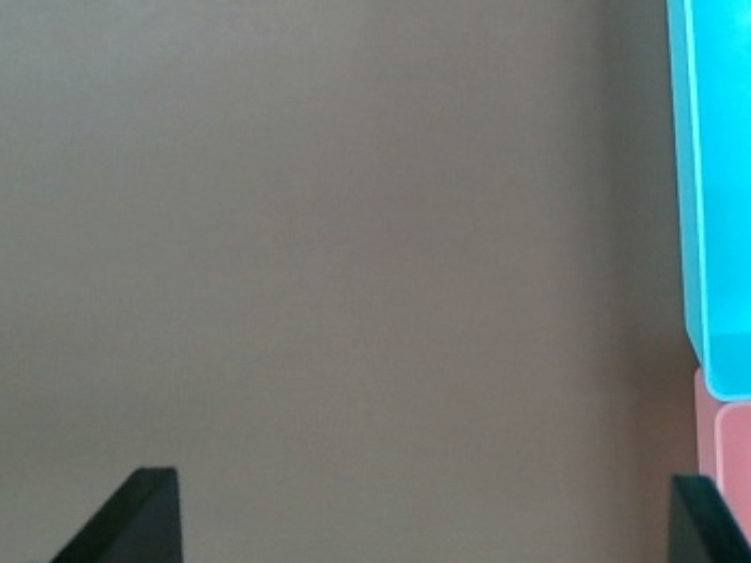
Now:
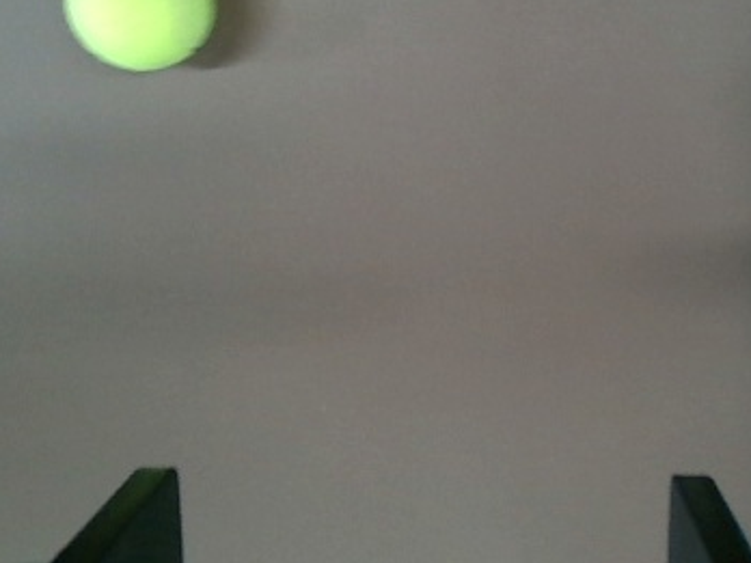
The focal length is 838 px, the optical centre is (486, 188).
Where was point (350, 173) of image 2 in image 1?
[263, 118]
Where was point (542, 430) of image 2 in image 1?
[407, 319]
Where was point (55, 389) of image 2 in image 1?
[5, 304]
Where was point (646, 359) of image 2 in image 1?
[483, 257]
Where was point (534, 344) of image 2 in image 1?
[400, 249]
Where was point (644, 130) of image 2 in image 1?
[477, 85]
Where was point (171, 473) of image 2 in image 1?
on the gripper
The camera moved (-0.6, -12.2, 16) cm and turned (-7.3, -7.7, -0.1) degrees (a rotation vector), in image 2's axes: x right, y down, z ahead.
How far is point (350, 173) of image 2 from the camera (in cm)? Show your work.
Match in image 1: (263, 118)
Lens distortion: small
Corrected for the turn = (263, 118) rotated by (7.3, 7.7, 0.1) degrees = (377, 12)
Parallax in y = 12 - 173 = -161 px
Pixels from centre = 12 - 188 = -176 px
Depth = (focal length * move down - pixels from centre * move ahead) / parallax = (838 * (-12.2) - (-176) * 16) / (-161) = (-10223.6 - (-2816)) / (-161) = -7407.6 / (-161) = 46.0 cm
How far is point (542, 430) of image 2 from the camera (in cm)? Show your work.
Match in image 1: (407, 319)
Lens distortion: small
Corrected for the turn = (407, 319) rotated by (7.3, 7.7, 0.1) degrees = (520, 211)
Parallax in y = 211 - 430 = -219 px
Pixels from centre = 211 - 188 = 23 px
Depth = (focal length * move down - pixels from centre * move ahead) / parallax = (838 * (-12.2) - 23 * 16) / (-219) = (-10223.6 - 368) / (-219) = -10591.6 / (-219) = 48.4 cm
